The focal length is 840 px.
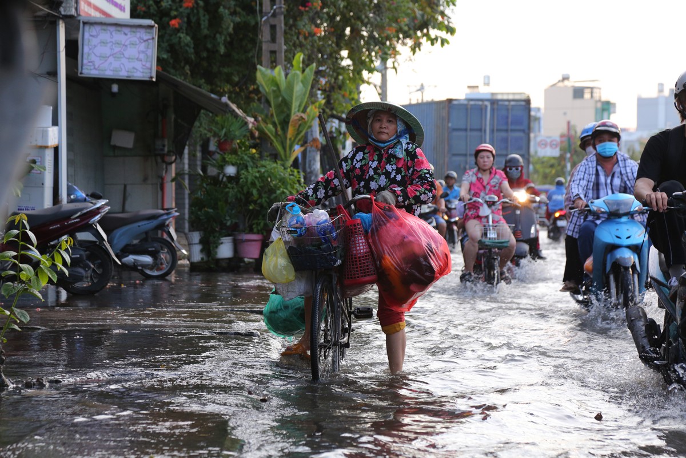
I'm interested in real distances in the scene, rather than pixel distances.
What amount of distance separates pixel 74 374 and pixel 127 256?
5.98m

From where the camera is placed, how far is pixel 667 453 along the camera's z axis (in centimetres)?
353

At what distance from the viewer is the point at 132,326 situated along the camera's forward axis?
6871 millimetres

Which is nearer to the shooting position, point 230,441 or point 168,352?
point 230,441

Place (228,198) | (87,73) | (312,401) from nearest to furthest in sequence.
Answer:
(312,401), (87,73), (228,198)

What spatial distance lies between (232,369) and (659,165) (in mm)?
2797

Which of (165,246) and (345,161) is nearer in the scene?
(345,161)

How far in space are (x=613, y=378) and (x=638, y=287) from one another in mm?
2474

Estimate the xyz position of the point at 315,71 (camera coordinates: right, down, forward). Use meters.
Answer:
(-0.65, -3.79, 20.16)

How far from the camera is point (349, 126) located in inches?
213

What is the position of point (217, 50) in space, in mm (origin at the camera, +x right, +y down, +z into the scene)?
(-2565, -3639, 17109)

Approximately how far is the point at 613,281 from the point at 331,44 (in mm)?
13902

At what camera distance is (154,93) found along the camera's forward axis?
15070 millimetres

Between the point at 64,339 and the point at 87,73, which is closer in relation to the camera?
the point at 64,339

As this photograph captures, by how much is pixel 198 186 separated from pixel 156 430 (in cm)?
977

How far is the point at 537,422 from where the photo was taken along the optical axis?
399 cm

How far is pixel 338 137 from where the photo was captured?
22609mm

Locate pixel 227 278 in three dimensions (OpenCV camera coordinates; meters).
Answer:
(-1.61, 0.69, 11.68)

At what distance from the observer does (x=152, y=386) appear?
451 cm

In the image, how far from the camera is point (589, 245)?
8.01 m

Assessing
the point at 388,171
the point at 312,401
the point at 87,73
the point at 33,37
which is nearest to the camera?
the point at 33,37

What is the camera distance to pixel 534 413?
4164 mm

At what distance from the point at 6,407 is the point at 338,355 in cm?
196
